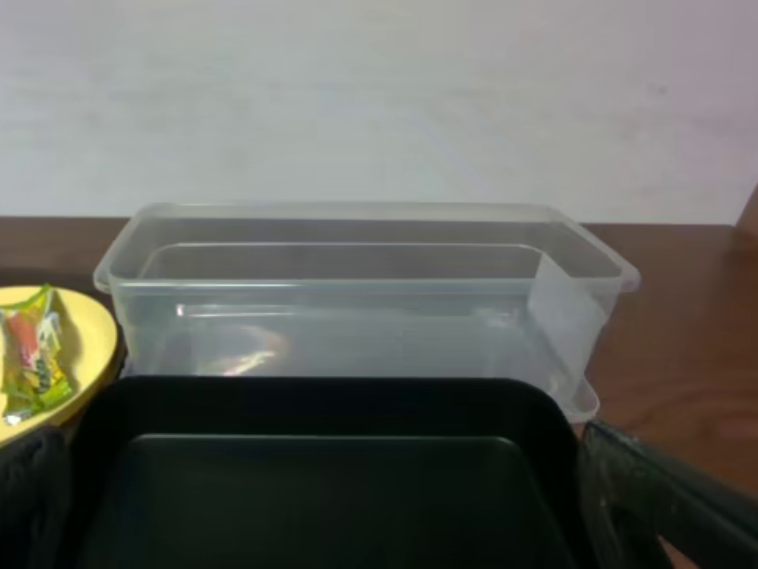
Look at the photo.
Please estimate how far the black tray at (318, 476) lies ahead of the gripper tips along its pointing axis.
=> 14.7 centimetres or so.
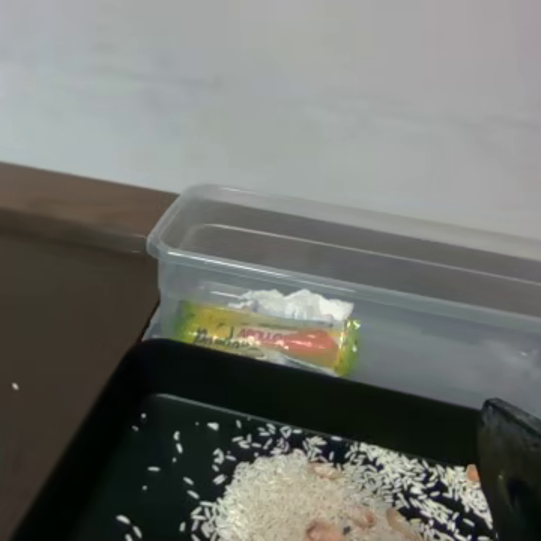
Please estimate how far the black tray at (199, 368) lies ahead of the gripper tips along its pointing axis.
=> 18.8 centimetres or so.
